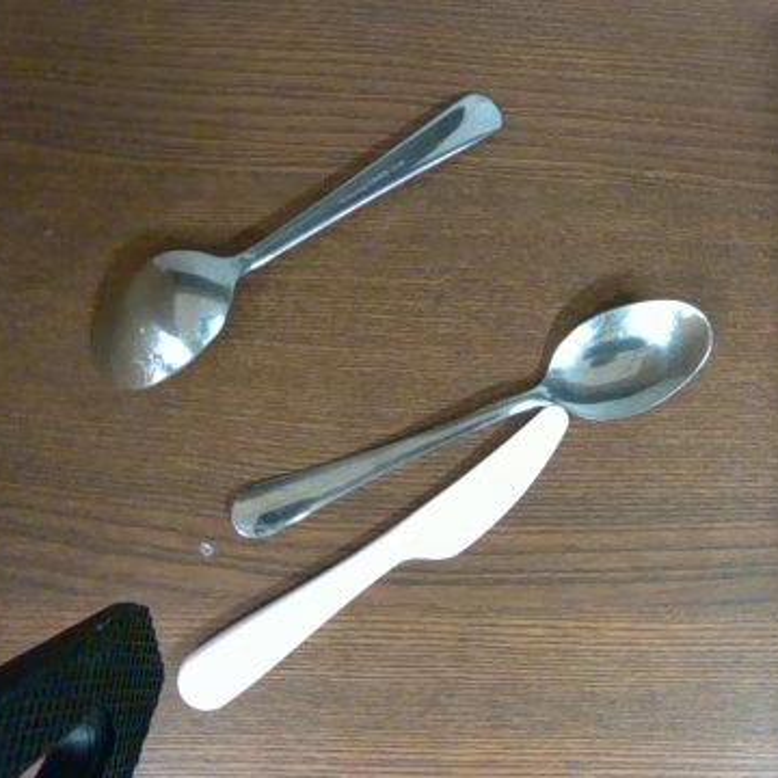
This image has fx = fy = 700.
The metal handle at (465,122) lies to the gripper's left.
The white knife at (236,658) lies to the gripper's left.
The fingertips would come level with the white knife after a forward move of 12 cm.
Per the wrist feed, pointing the jaws at the metal handle at (465,122) needs a move up.
